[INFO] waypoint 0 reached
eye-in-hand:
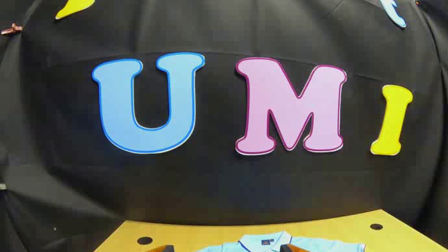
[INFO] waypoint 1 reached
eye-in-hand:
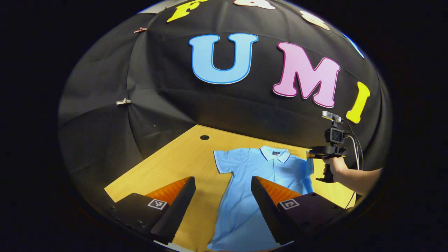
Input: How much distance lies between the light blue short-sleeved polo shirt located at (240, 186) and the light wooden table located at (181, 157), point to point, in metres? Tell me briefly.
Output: About 0.283 m apart.
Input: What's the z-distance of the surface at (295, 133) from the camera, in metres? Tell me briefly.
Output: Somewhere near 0.547 m.
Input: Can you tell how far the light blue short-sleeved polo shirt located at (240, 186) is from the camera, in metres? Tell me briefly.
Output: Depth: 0.332 m.
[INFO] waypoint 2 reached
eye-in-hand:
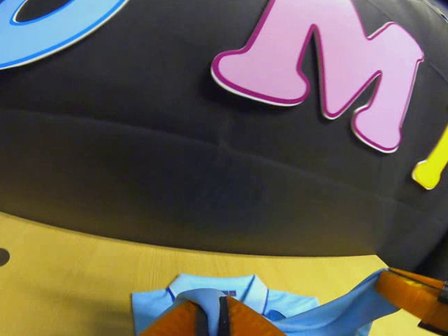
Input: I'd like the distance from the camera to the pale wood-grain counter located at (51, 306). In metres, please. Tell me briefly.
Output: Estimated at 0.176 m.
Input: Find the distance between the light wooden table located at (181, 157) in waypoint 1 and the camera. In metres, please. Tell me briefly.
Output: I'd estimate 0.456 m.
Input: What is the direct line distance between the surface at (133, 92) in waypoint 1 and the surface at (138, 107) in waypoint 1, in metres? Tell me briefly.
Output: 0.121 m or so.
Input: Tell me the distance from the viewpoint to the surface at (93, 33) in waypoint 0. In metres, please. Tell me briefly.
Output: The surface at (93, 33) in waypoint 0 sits about 0.536 m away.
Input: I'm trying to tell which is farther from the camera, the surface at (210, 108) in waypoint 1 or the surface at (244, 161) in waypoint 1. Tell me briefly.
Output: the surface at (210, 108) in waypoint 1
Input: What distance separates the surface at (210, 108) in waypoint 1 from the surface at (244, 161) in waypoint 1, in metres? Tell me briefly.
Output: Looks like 0.368 m.
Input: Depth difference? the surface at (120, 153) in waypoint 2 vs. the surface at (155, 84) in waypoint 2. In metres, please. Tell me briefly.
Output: By about 0.039 m.
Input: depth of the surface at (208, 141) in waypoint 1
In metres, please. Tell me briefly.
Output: 0.596 m.
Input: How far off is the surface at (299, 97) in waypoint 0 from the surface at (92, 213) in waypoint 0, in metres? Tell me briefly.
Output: Estimated: 0.839 m.
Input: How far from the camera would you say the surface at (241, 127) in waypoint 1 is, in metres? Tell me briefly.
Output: Estimated at 0.651 m.
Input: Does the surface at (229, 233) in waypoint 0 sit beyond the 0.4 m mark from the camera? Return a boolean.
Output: true
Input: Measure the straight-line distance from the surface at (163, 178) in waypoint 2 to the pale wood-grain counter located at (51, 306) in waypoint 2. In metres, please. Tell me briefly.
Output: I get 0.268 m.
